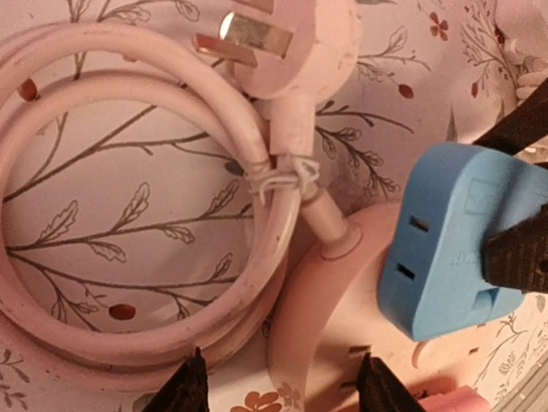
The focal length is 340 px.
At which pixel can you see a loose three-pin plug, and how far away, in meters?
[285, 26], 0.072 meters

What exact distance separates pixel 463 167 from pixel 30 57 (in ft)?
0.36

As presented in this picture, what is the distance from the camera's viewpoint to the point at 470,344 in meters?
0.11

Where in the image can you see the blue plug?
[454, 240]

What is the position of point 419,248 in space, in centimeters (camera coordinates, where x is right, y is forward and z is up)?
(3.5, 7.5, -1.0)

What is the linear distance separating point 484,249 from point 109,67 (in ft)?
0.38

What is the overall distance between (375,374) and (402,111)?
95mm

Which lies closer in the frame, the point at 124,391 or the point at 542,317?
the point at 124,391

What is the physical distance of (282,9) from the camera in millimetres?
71

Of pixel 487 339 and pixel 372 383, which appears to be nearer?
pixel 372 383

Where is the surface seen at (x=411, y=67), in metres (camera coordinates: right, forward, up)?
(0.055, 0.122, 0.056)

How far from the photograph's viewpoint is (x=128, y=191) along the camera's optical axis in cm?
9.0

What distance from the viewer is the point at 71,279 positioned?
87mm

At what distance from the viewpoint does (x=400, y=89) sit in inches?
4.78

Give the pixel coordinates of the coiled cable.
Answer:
(116, 215)

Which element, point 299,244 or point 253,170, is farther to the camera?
point 299,244

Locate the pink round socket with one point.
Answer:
(325, 335)

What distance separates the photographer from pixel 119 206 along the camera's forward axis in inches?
3.54

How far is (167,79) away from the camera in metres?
0.09

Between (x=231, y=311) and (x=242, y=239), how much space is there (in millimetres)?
23

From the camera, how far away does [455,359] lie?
112mm
